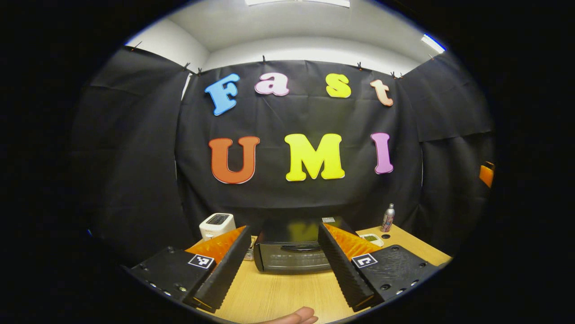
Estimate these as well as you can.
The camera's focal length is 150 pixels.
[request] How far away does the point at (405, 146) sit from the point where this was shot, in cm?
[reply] 69.8 cm
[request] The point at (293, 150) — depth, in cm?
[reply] 76.5 cm
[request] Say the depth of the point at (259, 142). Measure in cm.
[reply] 77.3 cm
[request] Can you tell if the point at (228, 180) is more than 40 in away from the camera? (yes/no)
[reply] no
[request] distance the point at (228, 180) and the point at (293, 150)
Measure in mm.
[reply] 396 mm
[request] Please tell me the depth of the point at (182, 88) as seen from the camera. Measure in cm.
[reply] 64.5 cm
